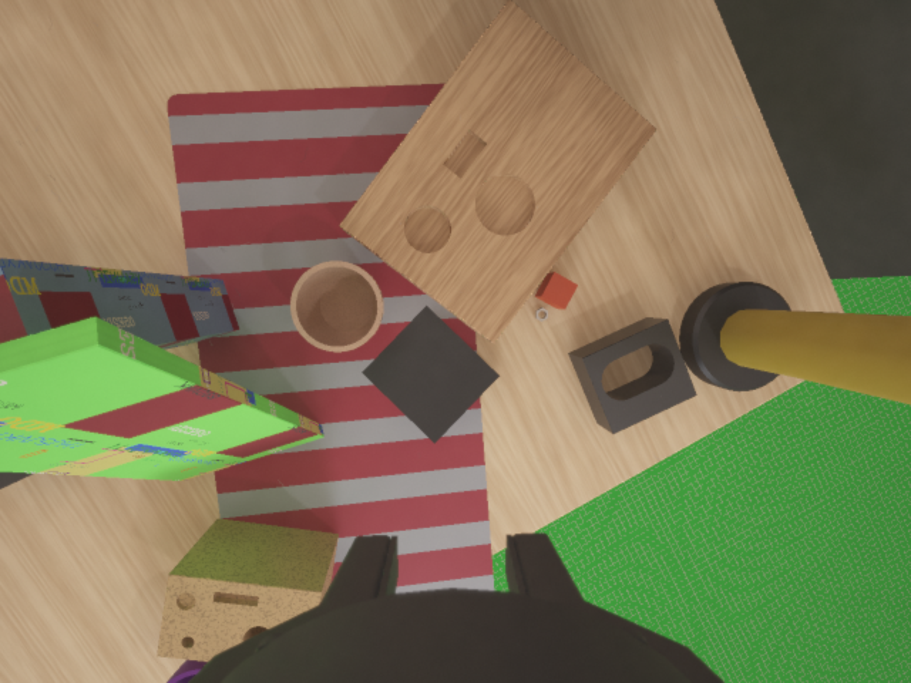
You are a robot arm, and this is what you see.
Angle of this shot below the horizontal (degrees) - 83 deg
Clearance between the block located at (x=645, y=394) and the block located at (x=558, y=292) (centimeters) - 3.7 cm
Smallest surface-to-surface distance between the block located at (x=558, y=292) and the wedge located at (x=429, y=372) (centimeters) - 6.6 cm
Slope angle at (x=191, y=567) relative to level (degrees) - 90 deg
